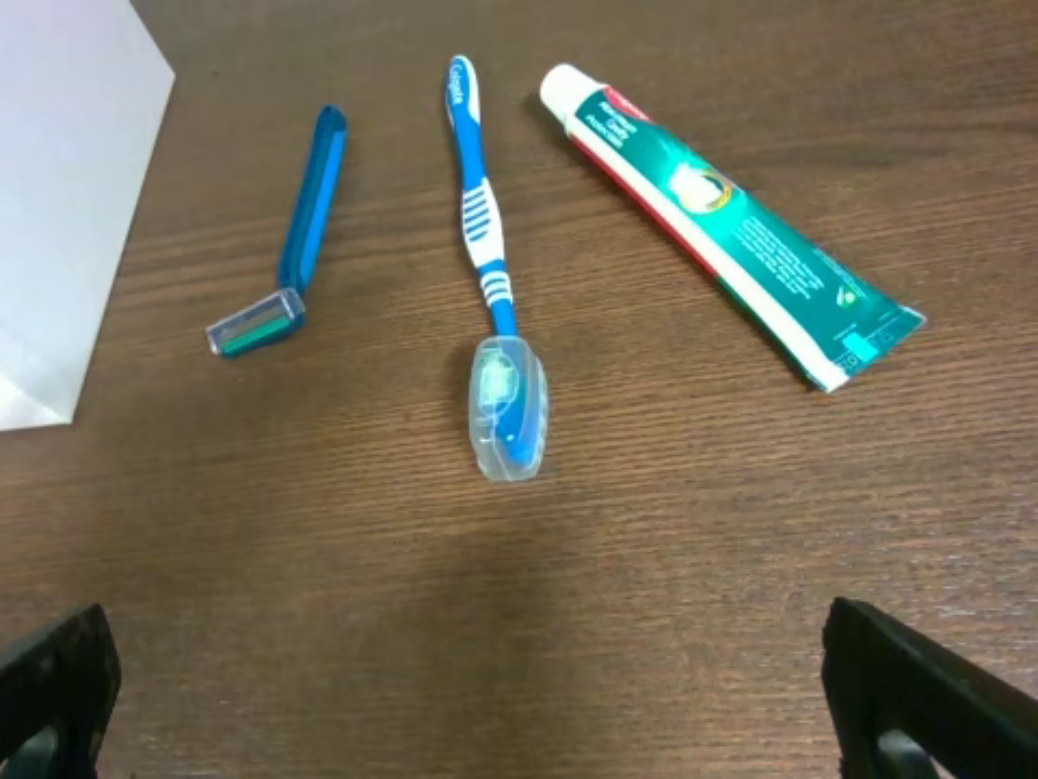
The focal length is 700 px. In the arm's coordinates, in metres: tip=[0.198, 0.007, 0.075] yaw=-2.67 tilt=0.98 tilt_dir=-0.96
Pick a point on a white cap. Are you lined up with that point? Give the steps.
White cap: at (567, 87)
Going straight down, the gripper lands at: (526, 713)
Offset right in the image ≈ 0.026 m
Offset up in the image ≈ 0.196 m
Image right, in the arm's axes = (cos(yaw), sin(yaw)) = (cos(-2.67), sin(-2.67)) = (-0.891, -0.454)
Image up, in the arm's axes = (-sin(yaw), cos(yaw)) = (0.454, -0.891)
Move = offset right × image right + offset up × image up = 0.026 × (-0.891, -0.454) + 0.196 × (0.454, -0.891) = (0.066, -0.186) m
Goal = tip + move = (0.198, 0.007) + (0.066, -0.186) = (0.264, -0.179) m
Distance to move = √(0.066² + (-0.186)²) = 0.197 m
Lined up (within 0.02 m)? 0.197 ≥ 0.02, so no
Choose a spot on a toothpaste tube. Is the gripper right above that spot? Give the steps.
Toothpaste tube: at (835, 323)
Going straight down, the gripper lands at: (526, 713)
Offset right in the image ≈ 0.090 m
Offset up in the image ≈ 0.095 m
Image right, in the arm's axes = (cos(yaw), sin(yaw)) = (cos(-2.67), sin(-2.67)) = (-0.891, -0.454)
Image up, in the arm's axes = (-sin(yaw), cos(yaw)) = (0.454, -0.891)
Move = offset right × image right + offset up × image up = 0.090 × (-0.891, -0.454) + 0.095 × (0.454, -0.891) = (-0.037, -0.126) m
Goal = tip + move = (0.198, 0.007) + (-0.037, -0.126) = (0.161, -0.119) m
Distance to move = √((-0.037)² + (-0.126)²) = 0.131 m
Lined up (within 0.02 m)? 0.131 ≥ 0.02, so no
